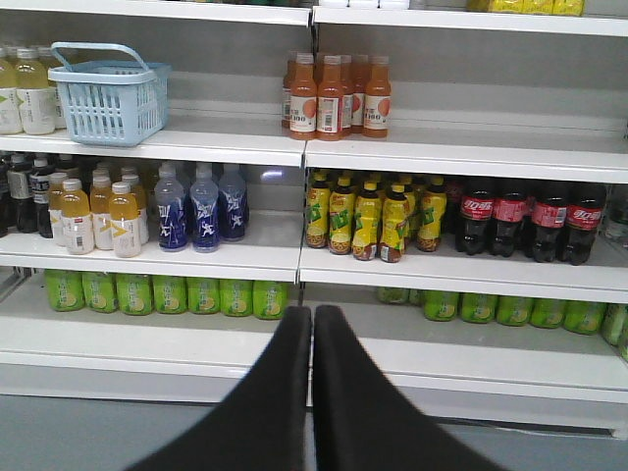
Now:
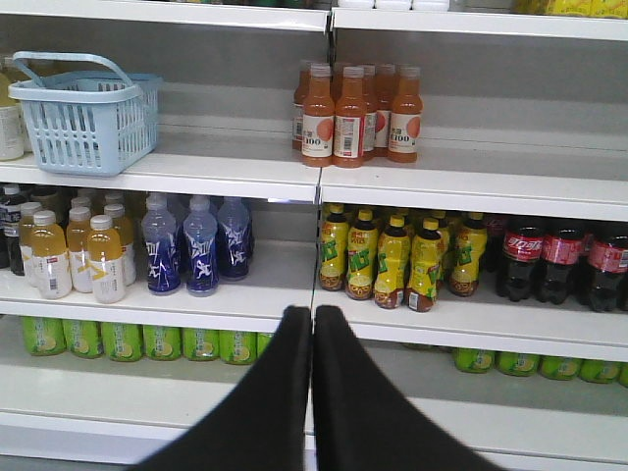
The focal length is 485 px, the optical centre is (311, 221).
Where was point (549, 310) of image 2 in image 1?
[500, 261]
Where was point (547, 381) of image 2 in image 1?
[502, 326]
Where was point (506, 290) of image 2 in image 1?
[464, 247]
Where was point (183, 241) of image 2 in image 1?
[190, 206]
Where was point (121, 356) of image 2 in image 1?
[134, 310]
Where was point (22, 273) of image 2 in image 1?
[50, 235]
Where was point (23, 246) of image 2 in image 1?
[52, 210]
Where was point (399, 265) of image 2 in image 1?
[373, 223]
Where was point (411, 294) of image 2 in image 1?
[383, 248]
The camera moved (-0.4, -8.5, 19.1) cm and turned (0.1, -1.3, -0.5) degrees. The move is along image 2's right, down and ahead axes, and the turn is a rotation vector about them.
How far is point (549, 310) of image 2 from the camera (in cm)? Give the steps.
Match in image 1: (500, 261)
Lens distortion: small
With the camera's turn undone = (500, 261) rotated by (-0.1, 1.3, 0.5) degrees = (512, 264)
Parallax in y = 264 - 310 = -46 px
Pixels from centre = 264 - 221 = 43 px
Depth = (focal length * move down - pixels from centre * move ahead) / parallax = (485 * (-8.5) - 43 * 19.1) / (-46) = (-4122.5 - 821.3) / (-46) = -4943.8 / (-46) = 107.5 cm
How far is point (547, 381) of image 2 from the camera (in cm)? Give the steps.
Match in image 1: (502, 326)
Lens distortion: small
With the camera's turn undone = (502, 326) rotated by (-0.1, 1.3, 0.5) degrees = (514, 330)
Parallax in y = 330 - 381 = -51 px
Pixels from centre = 330 - 221 = 109 px
Depth = (focal length * move down - pixels from centre * move ahead) / parallax = (485 * (-8.5) - 109 * 19.1) / (-51) = (-4122.5 - 2081.9) / (-51) = -6204.4 / (-51) = 121.7 cm
